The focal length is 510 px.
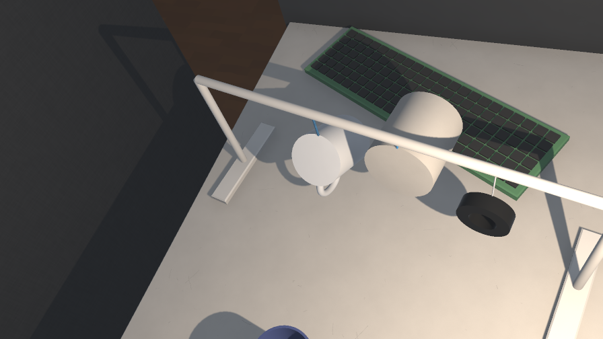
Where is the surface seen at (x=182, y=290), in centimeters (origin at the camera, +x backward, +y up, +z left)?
(-76.5, -18.0, 17.8)

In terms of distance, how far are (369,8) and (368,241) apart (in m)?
0.438

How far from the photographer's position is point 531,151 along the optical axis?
74.4 cm

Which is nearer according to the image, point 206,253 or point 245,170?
point 206,253

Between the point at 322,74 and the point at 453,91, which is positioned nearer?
the point at 453,91

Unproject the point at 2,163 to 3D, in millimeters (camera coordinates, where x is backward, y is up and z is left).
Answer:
(-913, 11, 534)

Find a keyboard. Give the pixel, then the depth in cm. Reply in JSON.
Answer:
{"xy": [482, 114], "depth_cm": 79.3}

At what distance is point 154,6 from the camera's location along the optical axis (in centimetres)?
118.5

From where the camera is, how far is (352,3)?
3.050 feet

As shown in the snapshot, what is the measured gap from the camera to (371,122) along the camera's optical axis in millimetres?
854

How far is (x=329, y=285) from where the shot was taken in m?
0.717

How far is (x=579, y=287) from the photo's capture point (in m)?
0.623

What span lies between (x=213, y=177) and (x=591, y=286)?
572mm

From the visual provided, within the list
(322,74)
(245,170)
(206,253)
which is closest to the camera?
(206,253)

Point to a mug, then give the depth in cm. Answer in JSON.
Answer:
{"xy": [328, 155], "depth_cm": 65.3}

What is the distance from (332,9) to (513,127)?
0.402 m

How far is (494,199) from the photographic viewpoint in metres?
0.560

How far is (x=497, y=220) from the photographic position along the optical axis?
56.3 cm

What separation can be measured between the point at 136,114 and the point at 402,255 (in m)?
0.760
